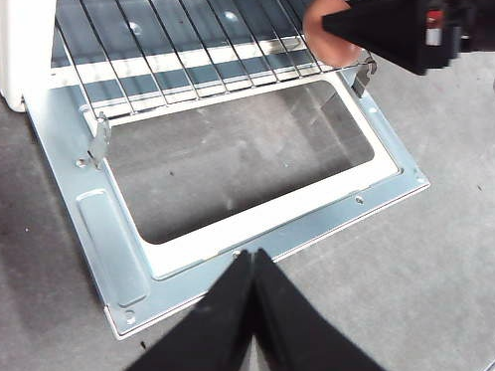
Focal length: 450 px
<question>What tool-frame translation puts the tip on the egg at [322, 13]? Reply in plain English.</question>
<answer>To bring the fingertips to the egg at [322, 13], the gripper must move 0.05 meters right, 0.05 meters up and 0.26 meters forward.</answer>
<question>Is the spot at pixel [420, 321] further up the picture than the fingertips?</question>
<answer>No.</answer>
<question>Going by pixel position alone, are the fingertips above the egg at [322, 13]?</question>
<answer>No.</answer>
